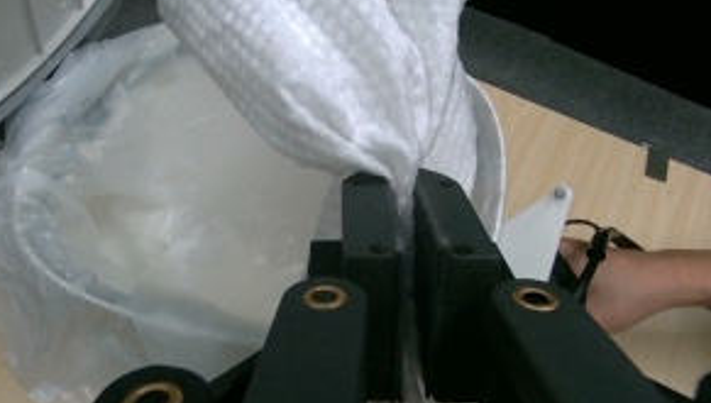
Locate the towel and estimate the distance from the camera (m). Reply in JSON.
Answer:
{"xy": [345, 30], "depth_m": 0.116}

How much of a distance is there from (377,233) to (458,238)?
1.3 cm

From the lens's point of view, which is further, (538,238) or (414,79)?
(538,238)

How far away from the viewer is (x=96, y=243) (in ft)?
0.891

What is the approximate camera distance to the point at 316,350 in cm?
6.1

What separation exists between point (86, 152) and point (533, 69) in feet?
5.259

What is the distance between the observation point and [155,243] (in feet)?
1.054

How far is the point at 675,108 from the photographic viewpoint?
1573 millimetres

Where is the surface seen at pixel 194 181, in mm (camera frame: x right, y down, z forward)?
(-103, -13, 338)

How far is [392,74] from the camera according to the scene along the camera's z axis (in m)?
0.113

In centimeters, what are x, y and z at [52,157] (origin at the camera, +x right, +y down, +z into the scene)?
(-13.2, -1.9, 22.8)

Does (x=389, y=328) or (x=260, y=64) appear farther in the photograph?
(x=260, y=64)

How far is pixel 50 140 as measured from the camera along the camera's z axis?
0.226 meters

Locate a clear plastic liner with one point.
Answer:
(150, 238)

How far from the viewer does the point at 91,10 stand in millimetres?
251

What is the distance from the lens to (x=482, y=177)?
24.5 centimetres

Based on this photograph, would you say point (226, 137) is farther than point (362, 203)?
Yes

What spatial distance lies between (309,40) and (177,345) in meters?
0.121

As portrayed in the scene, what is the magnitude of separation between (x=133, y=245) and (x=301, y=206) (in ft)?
0.356
